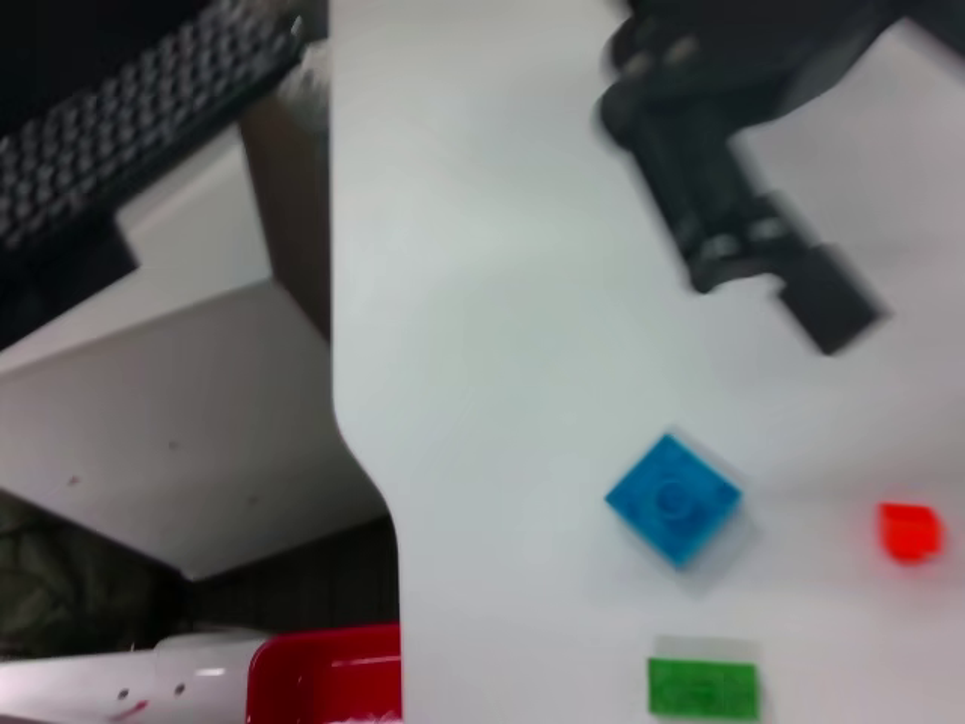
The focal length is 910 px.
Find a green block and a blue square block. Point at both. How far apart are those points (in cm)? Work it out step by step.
Green block: at (698, 690), depth ≈ 26.5 cm
Blue square block: at (671, 498), depth ≈ 29.2 cm
Gap in the image plane ≈ 5.1 cm
Depth gap = 29.2 - 26.5 = 2.7 cm
Total distance = sqrt(gap in the image plane^2 + depth gap^2) = sqrt(5.1^2 + 2.7^2) = 5.8 cm
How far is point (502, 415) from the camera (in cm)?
32.8
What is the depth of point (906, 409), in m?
0.297
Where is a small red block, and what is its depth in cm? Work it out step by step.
Pixel: (912, 534)
Edges: (911, 506), (911, 563)
Size in pixels = 563 - 506 = 57 px
Physical size ≈ 1.7 cm
Distance = focal length * physical size / size in pixels = 910 * 1.7 / 57 = 27.1 cm
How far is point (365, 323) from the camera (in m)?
0.359
